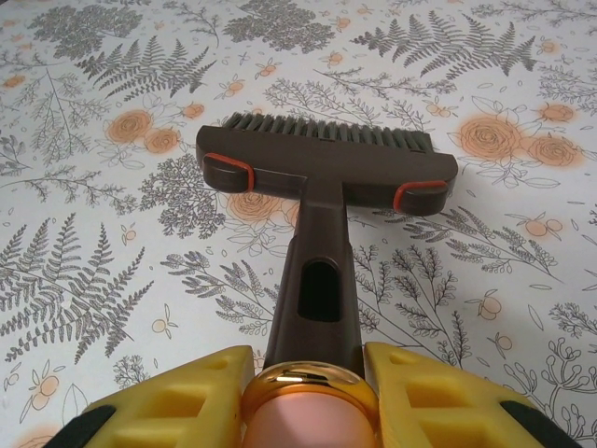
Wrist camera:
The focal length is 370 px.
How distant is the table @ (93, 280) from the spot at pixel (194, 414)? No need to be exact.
Roughly 0.20 m in a straight line.
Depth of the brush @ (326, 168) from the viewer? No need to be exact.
Looks like 0.17 m.
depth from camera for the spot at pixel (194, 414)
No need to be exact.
The depth is 0.07 m.
